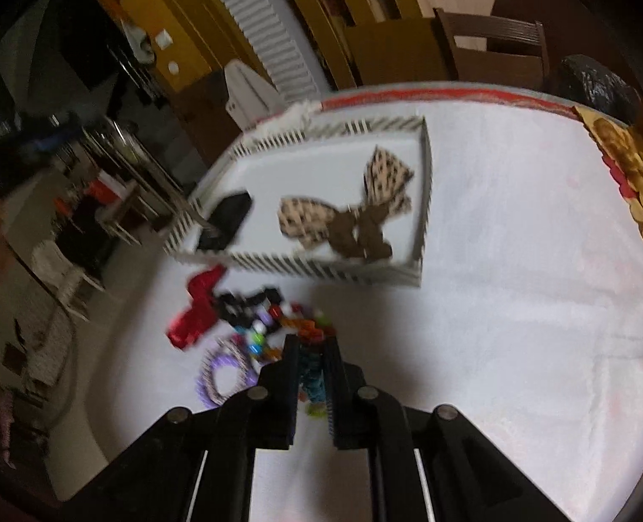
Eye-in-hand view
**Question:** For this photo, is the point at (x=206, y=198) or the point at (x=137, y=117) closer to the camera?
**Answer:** point at (x=206, y=198)

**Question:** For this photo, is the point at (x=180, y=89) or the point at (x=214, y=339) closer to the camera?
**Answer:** point at (x=214, y=339)

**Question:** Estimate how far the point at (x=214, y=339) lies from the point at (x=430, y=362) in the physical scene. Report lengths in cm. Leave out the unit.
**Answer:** 20.6

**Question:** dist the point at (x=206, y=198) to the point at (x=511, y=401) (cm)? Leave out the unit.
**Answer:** 45.2

